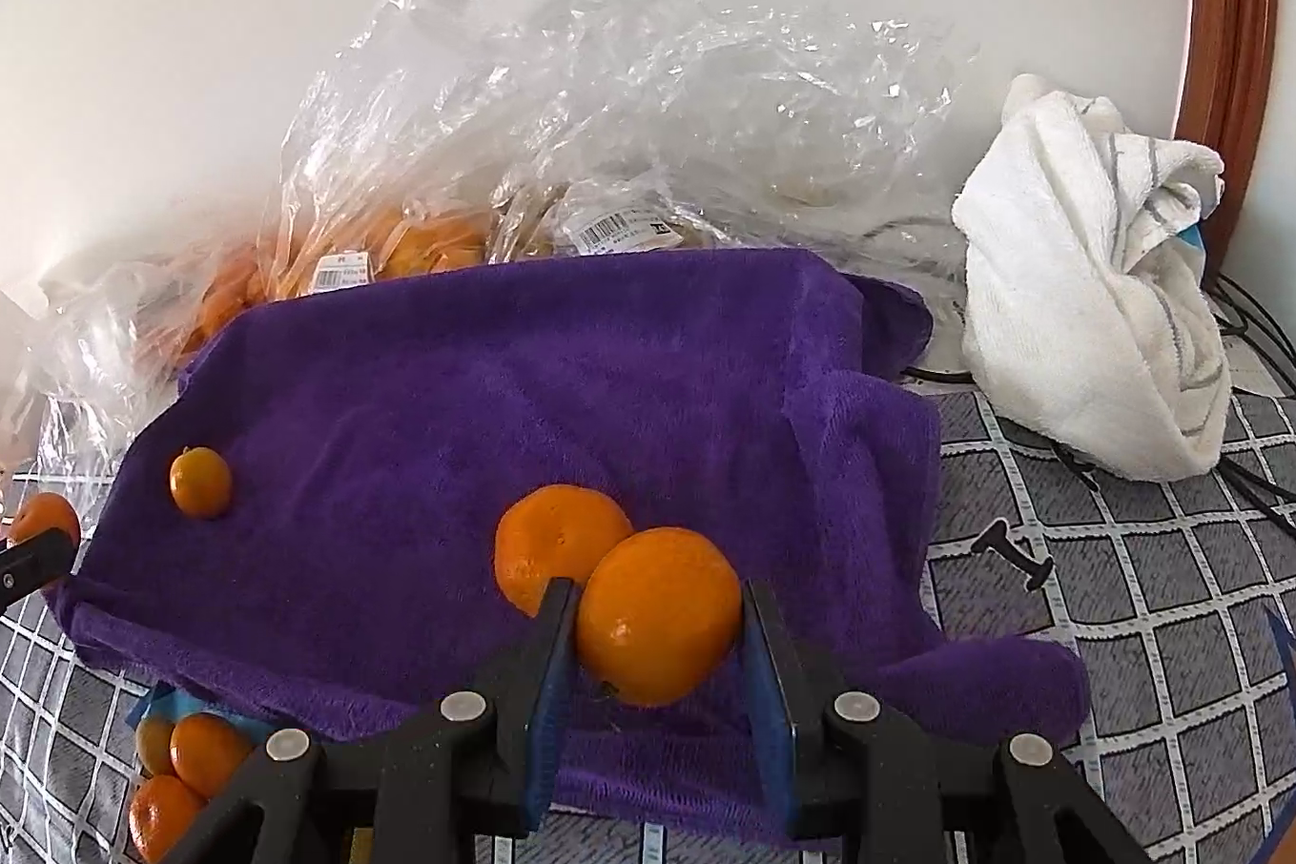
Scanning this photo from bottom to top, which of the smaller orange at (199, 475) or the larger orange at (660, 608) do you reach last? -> the smaller orange
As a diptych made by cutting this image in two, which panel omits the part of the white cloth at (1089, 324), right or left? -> left
